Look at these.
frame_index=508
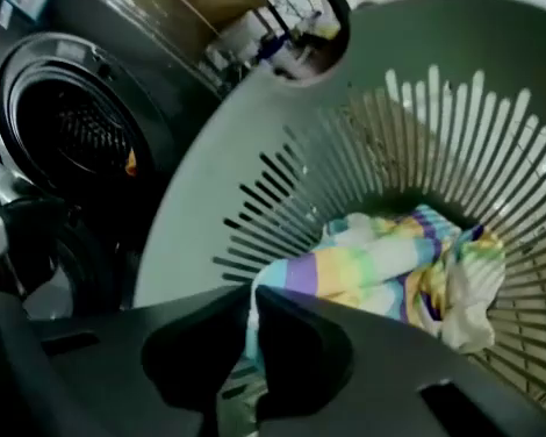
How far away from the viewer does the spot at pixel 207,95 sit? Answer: around 21.1 cm
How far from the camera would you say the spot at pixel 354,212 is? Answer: around 30.4 cm
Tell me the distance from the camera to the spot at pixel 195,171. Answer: around 14.4 cm
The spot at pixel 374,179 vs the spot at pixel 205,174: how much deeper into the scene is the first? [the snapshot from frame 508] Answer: around 9.6 cm
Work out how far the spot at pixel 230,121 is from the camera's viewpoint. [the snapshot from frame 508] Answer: around 14.6 cm
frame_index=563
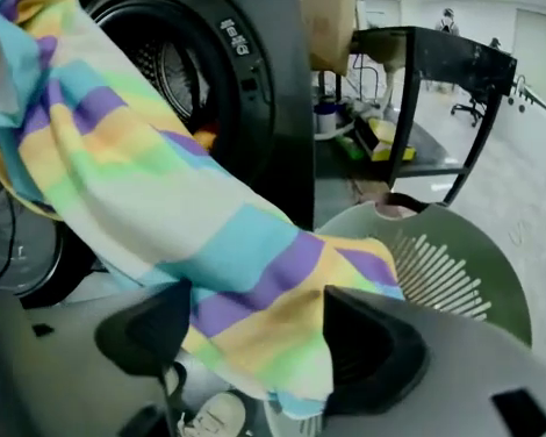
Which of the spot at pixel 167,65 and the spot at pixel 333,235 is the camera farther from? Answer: the spot at pixel 167,65
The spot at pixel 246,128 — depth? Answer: around 25.2 cm
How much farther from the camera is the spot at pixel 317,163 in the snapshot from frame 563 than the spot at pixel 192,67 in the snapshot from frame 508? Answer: 60.4 cm
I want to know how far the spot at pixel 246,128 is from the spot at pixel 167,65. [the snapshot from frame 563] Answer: around 61.4 cm
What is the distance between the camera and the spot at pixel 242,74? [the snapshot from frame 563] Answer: around 18.7 cm
